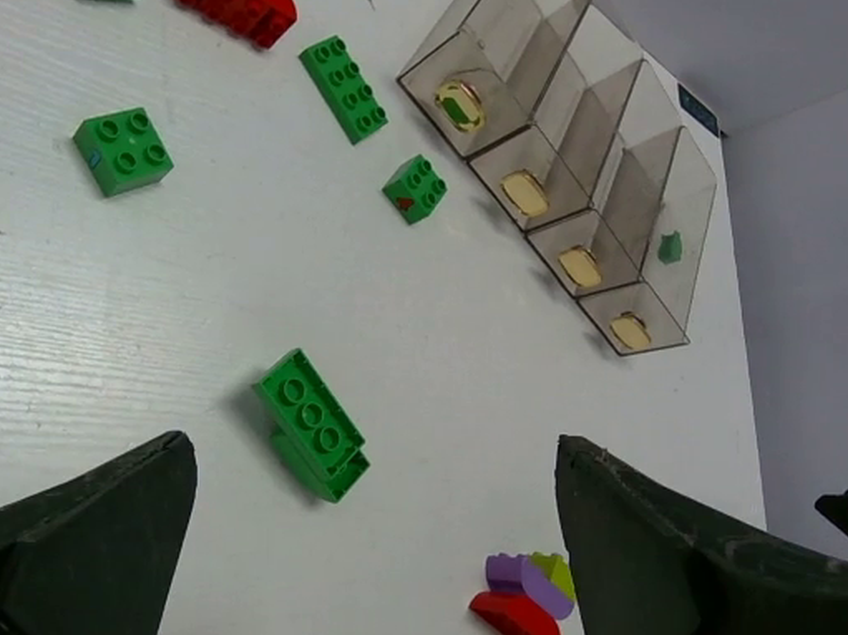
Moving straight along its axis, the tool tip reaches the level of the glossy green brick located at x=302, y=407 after 4.6 inches.
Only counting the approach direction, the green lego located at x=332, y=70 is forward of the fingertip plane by 12.8 inches.
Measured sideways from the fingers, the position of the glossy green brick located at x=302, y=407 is 1.7 inches to the left.
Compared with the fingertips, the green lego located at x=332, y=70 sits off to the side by 1.4 inches to the left.
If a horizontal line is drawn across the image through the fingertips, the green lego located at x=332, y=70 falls above it.
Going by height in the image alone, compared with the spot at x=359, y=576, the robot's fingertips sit higher.
